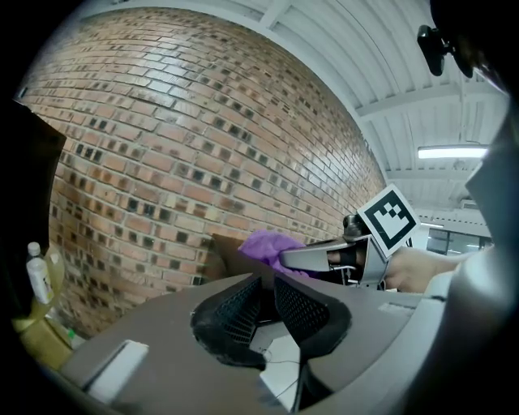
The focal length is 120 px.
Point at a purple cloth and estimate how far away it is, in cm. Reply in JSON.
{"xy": [263, 246], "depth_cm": 18.7}
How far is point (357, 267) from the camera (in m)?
0.119
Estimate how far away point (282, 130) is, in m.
0.579
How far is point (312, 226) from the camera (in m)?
0.737
